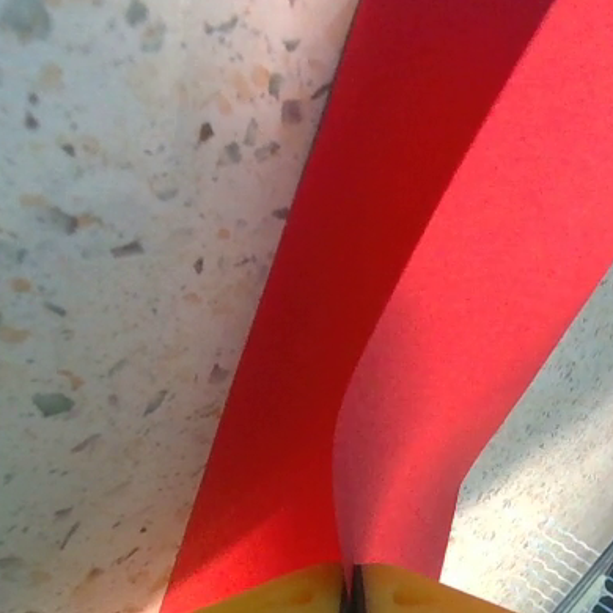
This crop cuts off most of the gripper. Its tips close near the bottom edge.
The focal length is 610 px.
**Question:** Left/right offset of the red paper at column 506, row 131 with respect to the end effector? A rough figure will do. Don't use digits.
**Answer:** Twenty-three millimetres right

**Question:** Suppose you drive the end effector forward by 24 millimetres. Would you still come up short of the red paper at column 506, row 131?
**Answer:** Yes

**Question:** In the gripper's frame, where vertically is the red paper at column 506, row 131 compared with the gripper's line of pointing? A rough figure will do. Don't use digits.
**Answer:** Sixty-two millimetres up

